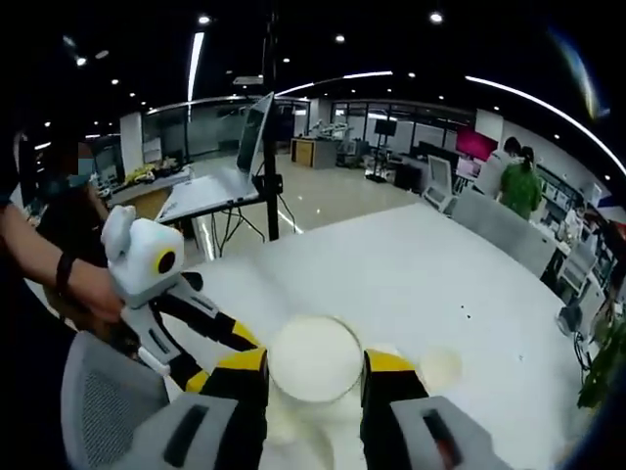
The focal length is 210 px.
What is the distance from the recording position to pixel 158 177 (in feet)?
4.363

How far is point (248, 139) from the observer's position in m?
0.491

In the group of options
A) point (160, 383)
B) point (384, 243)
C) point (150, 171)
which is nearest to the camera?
point (160, 383)

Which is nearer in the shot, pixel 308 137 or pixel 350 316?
pixel 350 316

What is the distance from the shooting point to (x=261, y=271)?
0.476 meters

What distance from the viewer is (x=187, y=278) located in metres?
0.401

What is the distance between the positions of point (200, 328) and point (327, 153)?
475.1 cm

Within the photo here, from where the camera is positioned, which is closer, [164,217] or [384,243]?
[164,217]

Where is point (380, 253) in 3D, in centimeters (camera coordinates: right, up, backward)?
(19.4, -0.7, -57.5)

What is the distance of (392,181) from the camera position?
3826 millimetres

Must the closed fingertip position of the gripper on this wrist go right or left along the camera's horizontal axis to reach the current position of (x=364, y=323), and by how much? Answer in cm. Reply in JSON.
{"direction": "right", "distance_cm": 8.6}

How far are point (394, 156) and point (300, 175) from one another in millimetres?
2119

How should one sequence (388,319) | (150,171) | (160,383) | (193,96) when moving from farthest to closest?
1. (193,96)
2. (150,171)
3. (388,319)
4. (160,383)

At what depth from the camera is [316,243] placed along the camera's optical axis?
593mm

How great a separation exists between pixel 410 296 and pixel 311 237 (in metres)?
0.331

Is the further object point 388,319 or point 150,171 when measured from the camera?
point 150,171

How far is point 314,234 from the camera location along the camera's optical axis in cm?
63.4

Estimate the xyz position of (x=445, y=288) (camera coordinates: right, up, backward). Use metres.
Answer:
(0.349, -0.100, -0.459)

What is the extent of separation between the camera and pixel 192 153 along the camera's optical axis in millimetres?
4202

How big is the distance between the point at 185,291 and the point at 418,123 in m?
5.542

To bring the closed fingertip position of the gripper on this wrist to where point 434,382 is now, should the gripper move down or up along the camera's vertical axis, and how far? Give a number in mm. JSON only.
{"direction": "down", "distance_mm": 113}

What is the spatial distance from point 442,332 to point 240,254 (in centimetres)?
52.8

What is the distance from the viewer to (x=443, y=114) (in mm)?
3295

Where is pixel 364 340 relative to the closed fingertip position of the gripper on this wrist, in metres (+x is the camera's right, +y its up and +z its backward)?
(0.079, -0.106, -0.210)

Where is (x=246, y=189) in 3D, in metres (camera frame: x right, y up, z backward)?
(-0.166, 0.152, -0.475)

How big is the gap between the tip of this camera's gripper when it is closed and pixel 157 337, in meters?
0.147

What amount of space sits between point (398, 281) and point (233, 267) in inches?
16.14
